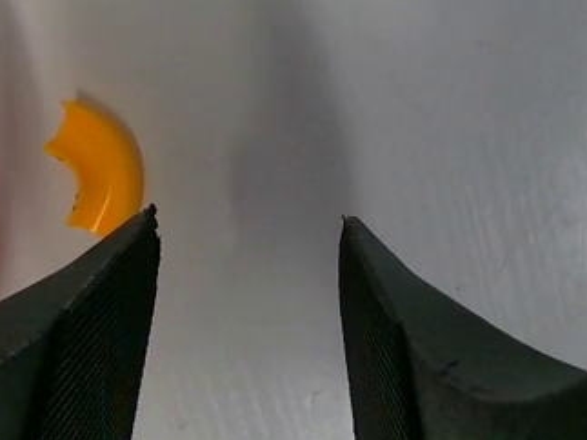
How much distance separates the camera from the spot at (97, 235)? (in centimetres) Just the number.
20.7
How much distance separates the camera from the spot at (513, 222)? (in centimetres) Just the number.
18.6
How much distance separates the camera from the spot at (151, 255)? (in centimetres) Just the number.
14.8
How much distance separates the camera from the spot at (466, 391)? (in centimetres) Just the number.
6.4
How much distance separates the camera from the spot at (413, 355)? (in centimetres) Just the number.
8.2
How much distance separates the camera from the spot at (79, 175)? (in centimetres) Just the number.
20.1
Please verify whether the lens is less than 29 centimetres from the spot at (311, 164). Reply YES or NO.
YES
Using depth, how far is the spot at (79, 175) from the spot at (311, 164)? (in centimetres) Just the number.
6.7
